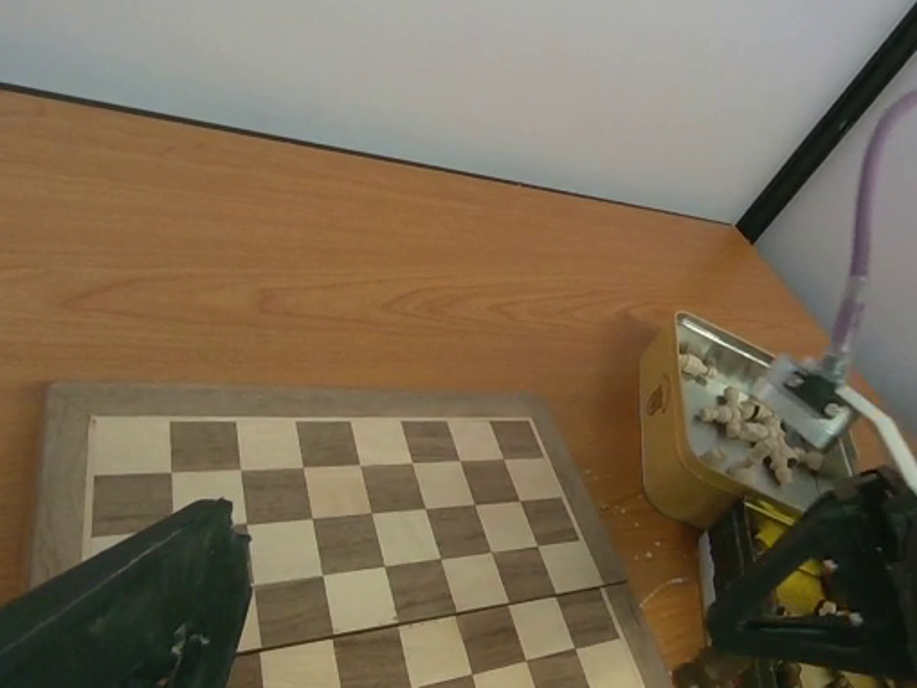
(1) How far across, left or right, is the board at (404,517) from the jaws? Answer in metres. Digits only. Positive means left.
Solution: +0.089
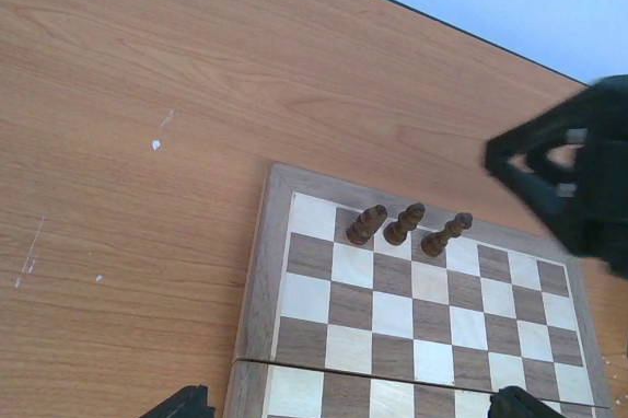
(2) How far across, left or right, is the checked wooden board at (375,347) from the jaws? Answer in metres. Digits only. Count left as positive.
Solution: -0.016
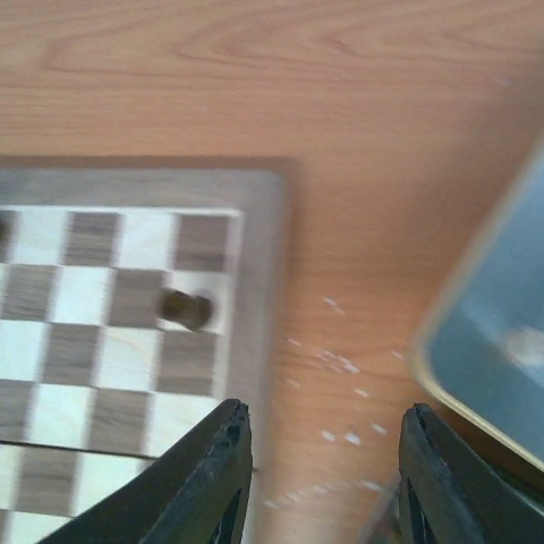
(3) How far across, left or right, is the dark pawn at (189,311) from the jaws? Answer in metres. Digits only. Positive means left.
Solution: +0.063
